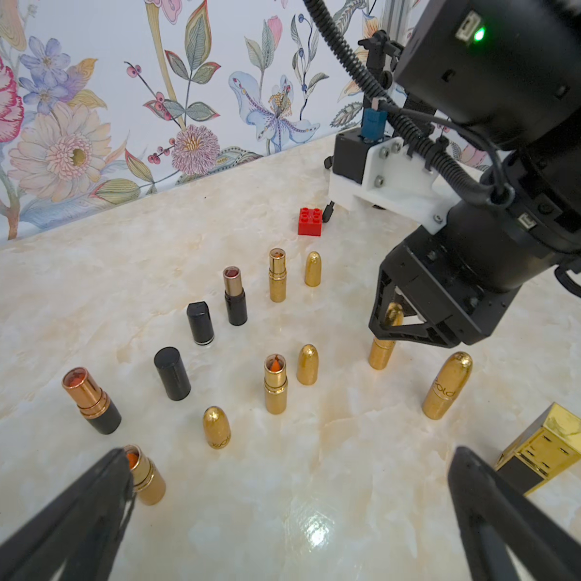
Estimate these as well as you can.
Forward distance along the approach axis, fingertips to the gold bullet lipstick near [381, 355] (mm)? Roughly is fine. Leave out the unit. 176
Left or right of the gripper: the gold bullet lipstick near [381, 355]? right
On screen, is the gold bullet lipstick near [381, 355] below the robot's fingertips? no
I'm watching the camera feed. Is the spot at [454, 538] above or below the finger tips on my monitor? below
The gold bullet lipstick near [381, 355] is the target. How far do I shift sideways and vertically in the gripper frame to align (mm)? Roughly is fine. right by 82; down by 102
